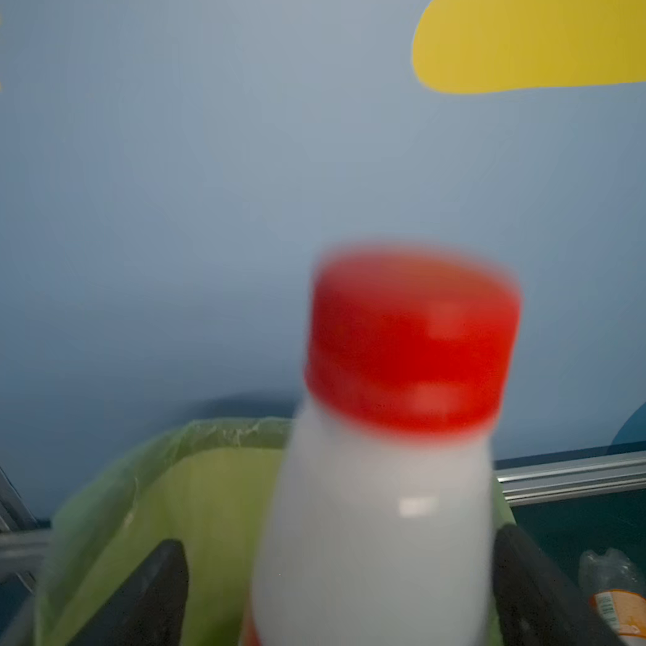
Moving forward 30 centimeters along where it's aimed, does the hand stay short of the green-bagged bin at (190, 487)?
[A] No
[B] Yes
A
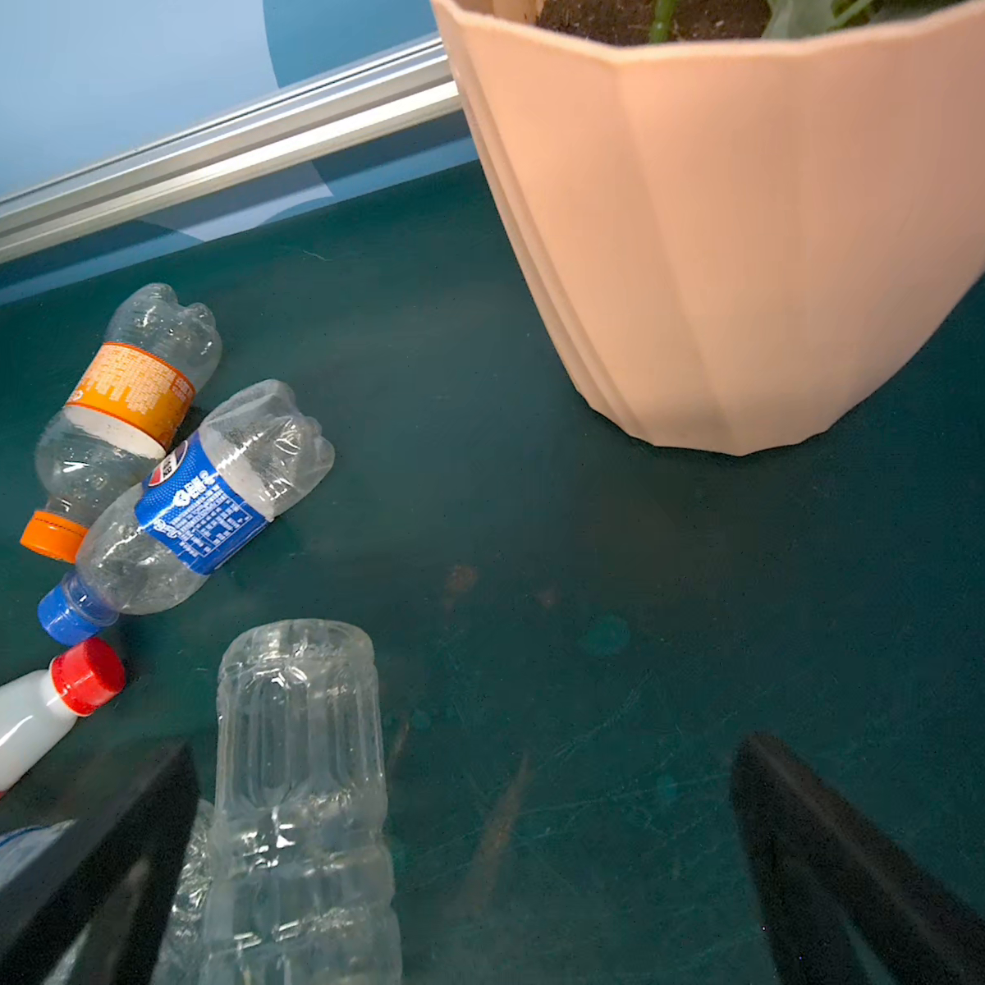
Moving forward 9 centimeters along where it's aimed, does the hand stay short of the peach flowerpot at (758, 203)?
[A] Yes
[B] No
B
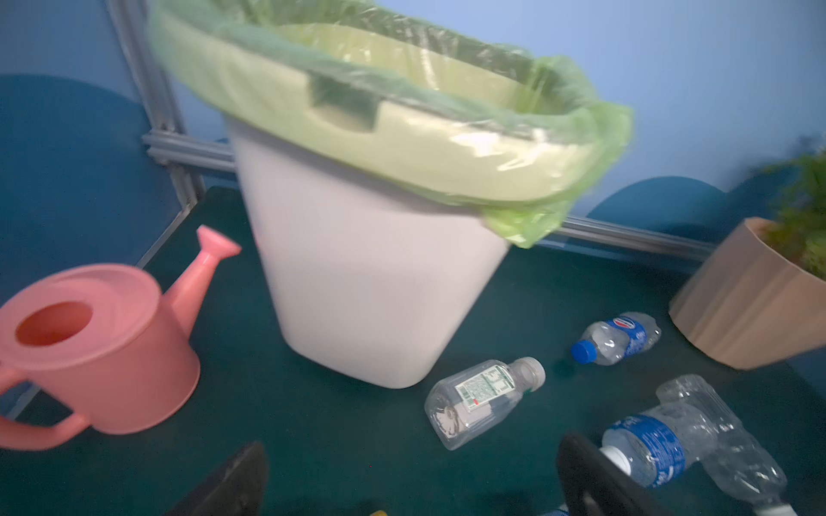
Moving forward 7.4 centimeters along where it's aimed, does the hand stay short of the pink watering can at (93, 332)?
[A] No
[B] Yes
B
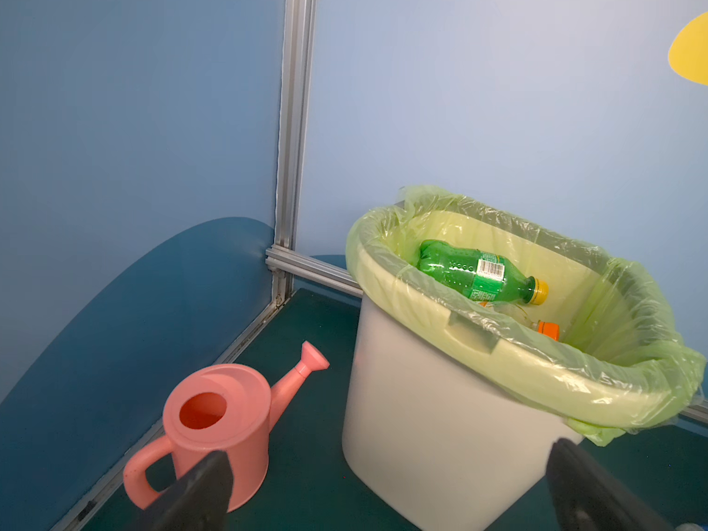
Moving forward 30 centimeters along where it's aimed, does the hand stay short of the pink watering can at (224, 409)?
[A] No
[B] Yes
A
